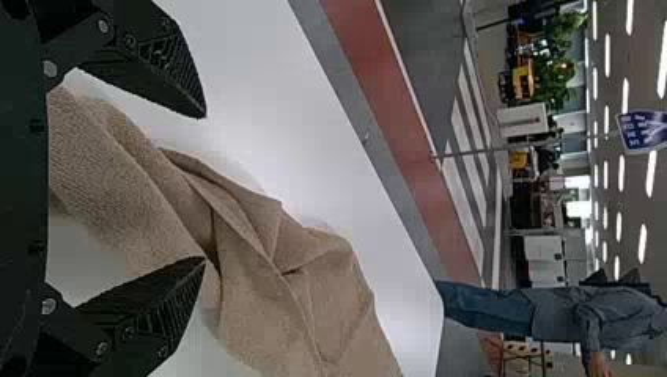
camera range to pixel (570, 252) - 311in
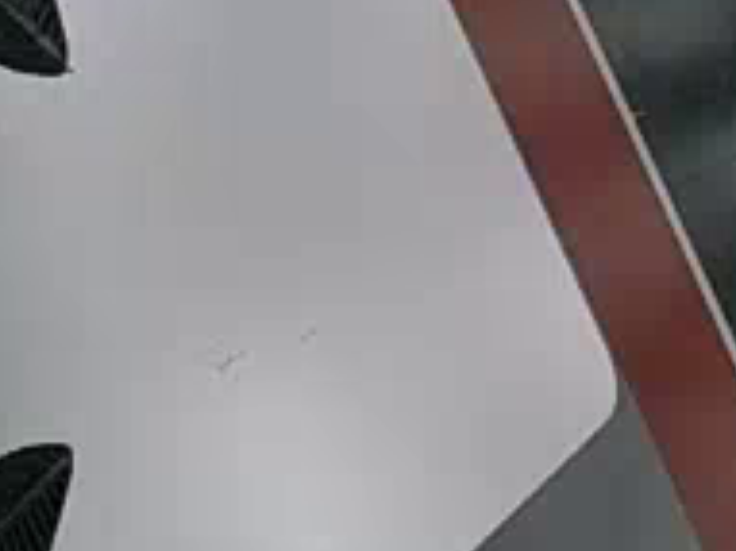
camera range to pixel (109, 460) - 12in
